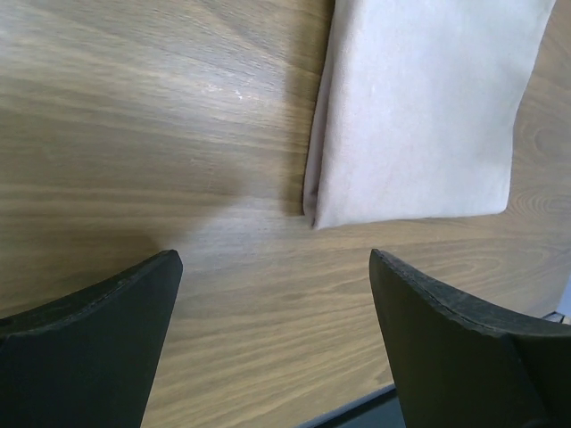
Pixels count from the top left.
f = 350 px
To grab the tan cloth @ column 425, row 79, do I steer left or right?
Right.

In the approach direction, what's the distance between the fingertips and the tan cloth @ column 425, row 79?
109 millimetres.

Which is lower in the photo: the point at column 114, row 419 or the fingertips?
The point at column 114, row 419.

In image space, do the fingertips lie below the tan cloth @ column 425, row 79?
Yes.

